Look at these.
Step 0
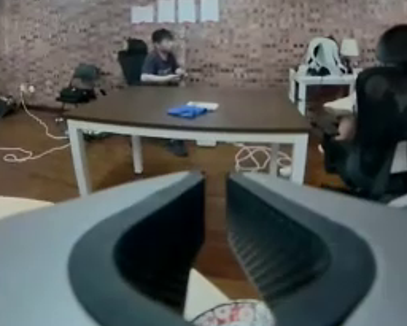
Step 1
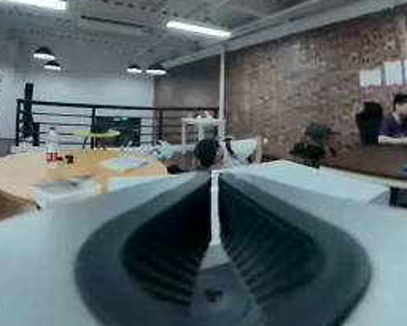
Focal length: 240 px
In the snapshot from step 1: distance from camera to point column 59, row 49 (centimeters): 422
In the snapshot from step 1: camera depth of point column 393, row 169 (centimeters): 123
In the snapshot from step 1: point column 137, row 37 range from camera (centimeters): 449
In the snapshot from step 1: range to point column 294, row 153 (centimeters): 354
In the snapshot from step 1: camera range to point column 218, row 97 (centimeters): 568
